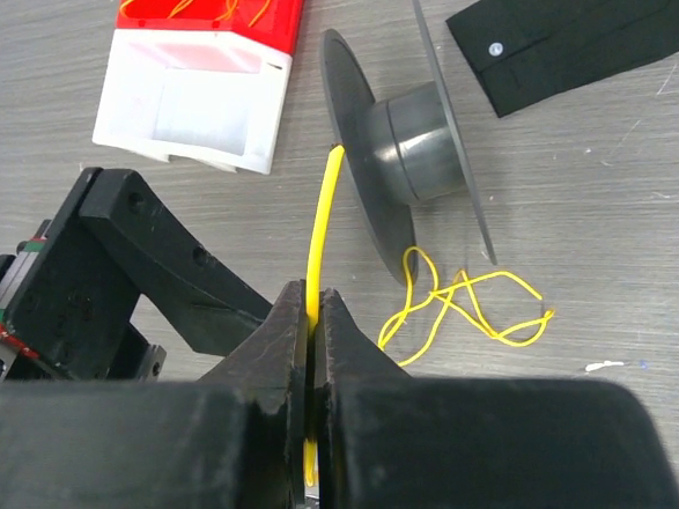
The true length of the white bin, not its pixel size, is 7.4 inches.
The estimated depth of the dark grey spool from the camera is 13.2 inches.
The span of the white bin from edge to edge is 4.8 inches.
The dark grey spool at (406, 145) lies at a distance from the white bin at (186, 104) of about 12.9 inches.
